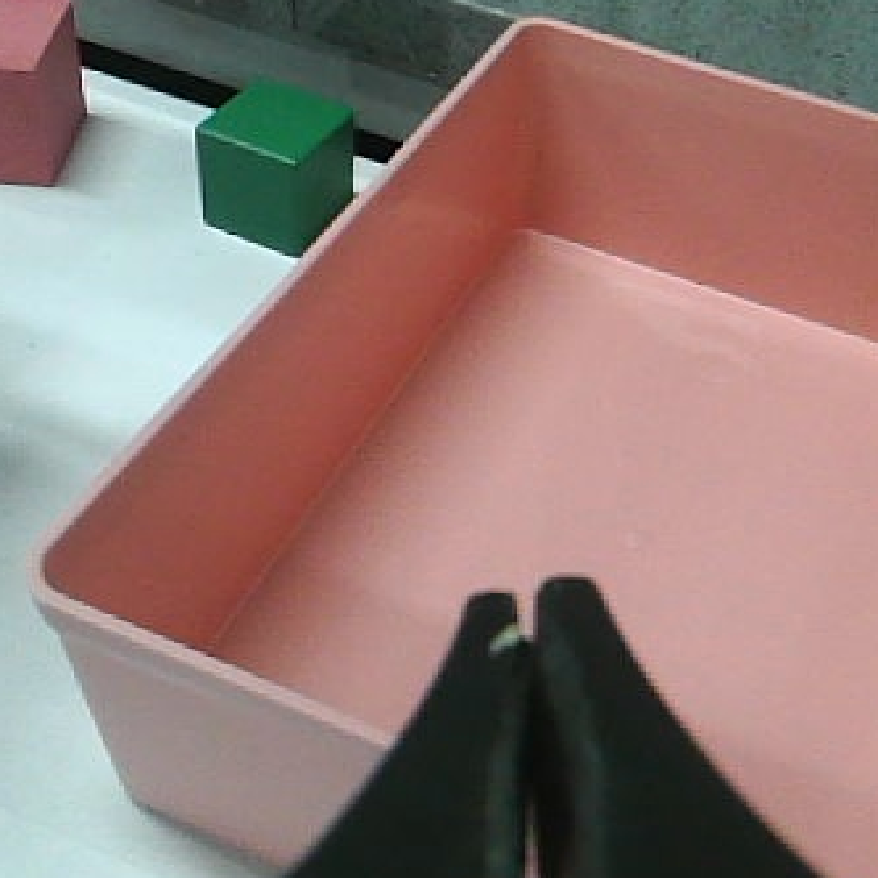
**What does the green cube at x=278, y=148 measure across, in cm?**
6.4cm

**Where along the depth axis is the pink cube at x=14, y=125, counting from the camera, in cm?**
55.1cm

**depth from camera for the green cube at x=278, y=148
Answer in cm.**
53.0cm

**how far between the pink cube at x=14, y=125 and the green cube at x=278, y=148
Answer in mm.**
118mm

